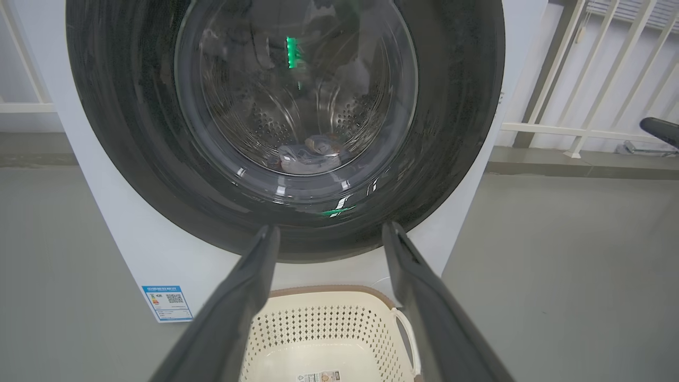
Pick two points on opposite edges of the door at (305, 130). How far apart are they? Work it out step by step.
True size ≈ 46.0 cm
Endpoints: (93, 130), (487, 130)
Size in the image = 487 − 93 = 394 px
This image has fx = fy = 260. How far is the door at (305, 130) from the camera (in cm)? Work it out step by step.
Distance = focal length × true size / size in the image = 260 × 46.0 / 394 = 30.4 cm
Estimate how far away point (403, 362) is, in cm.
38.4
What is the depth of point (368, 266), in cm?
49.0
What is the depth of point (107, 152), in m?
0.287
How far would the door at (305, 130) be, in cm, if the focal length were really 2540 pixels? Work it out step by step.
Distance = focal length × true size / size in the image = 2540 × 46.0 / 394 = 296.5 cm
